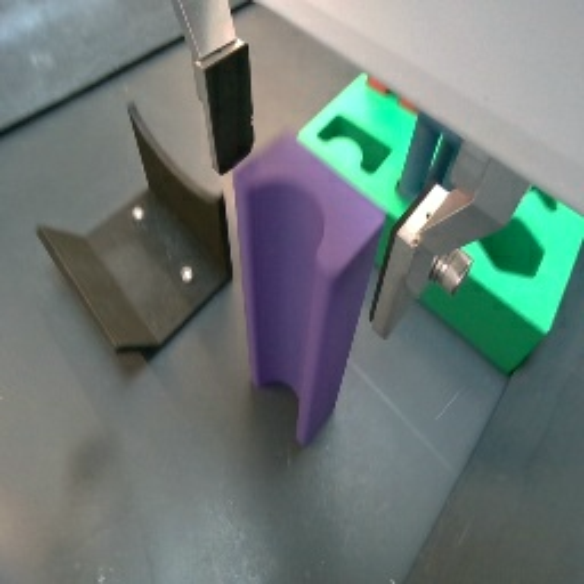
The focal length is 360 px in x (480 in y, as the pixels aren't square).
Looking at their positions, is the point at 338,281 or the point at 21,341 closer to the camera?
the point at 338,281

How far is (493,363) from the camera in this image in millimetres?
284

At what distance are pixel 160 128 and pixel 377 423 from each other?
1.086ft

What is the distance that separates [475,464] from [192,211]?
0.25m

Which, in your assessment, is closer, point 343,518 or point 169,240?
point 343,518

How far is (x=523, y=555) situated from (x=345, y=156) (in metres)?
0.24

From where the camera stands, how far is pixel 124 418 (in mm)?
257

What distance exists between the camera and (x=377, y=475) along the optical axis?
0.801 feet

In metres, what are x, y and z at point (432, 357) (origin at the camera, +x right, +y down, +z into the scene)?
(0.119, 0.039, 0.286)

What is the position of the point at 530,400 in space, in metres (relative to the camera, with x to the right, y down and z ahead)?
(0.172, 0.057, 0.247)

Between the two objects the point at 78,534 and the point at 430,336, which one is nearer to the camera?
the point at 78,534

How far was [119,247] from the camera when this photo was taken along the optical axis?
0.32 meters

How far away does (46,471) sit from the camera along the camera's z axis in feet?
0.79

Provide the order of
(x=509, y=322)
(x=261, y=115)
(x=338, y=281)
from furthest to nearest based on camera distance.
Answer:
(x=261, y=115) → (x=509, y=322) → (x=338, y=281)

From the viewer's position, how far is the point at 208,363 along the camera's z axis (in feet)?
0.91

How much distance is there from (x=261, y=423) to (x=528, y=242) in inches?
9.42

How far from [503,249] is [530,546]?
7.32 inches

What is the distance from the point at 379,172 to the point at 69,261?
0.26m

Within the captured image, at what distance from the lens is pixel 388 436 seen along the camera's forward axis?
257 mm

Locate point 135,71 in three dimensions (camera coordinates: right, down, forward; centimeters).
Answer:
(-19.2, -21.3, 45.4)

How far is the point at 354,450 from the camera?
25.1 centimetres

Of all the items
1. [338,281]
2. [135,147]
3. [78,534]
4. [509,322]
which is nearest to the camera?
[338,281]

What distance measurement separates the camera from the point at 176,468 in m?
0.24
